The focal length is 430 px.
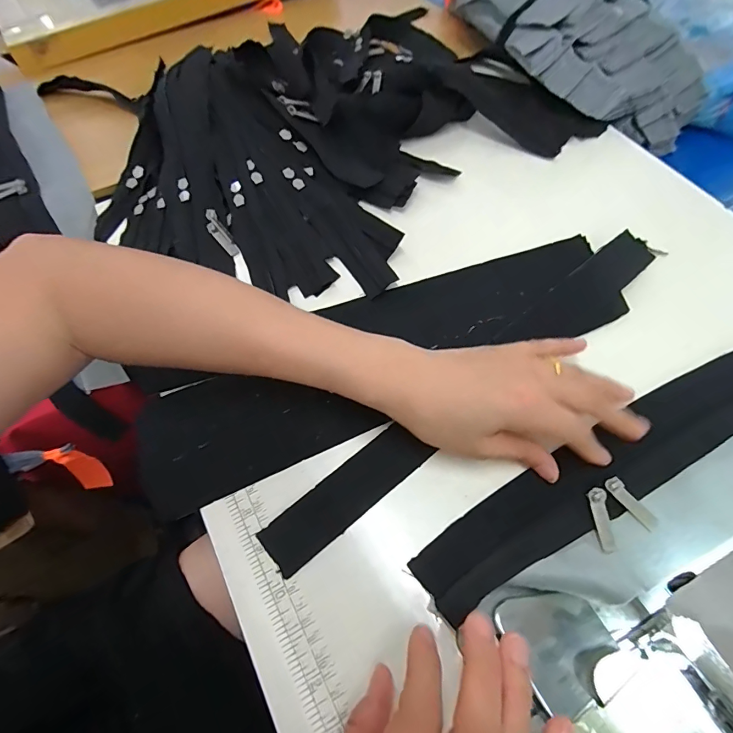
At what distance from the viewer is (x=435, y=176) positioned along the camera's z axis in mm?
442

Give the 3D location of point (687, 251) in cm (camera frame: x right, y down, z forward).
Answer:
(28.2, -10.1, 37.7)

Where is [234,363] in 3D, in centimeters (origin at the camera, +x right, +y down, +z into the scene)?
(-8.3, -0.2, 27.1)

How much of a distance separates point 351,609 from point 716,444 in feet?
0.86

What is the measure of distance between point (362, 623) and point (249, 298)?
213 mm

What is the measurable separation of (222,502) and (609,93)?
0.53 m

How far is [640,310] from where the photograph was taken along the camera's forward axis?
0.35 metres

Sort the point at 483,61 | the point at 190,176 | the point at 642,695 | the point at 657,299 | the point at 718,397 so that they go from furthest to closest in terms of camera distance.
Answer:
the point at 483,61 → the point at 190,176 → the point at 657,299 → the point at 718,397 → the point at 642,695

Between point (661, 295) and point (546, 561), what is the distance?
24.3cm

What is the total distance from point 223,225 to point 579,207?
0.34m

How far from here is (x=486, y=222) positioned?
41.3 centimetres

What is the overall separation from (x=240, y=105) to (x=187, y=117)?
0.06 meters

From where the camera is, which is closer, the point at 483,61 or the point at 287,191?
the point at 287,191

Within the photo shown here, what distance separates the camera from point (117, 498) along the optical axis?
586 millimetres

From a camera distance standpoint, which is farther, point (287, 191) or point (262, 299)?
point (287, 191)

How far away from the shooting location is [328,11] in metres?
0.75

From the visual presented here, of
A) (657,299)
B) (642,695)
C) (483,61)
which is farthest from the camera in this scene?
(483,61)

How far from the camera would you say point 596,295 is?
345mm

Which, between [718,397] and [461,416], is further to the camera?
[718,397]

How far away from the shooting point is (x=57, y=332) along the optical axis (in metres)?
0.24

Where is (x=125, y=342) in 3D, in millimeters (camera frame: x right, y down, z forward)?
(-142, -14, 252)

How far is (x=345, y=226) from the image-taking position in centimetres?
40.9

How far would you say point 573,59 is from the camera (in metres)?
0.44
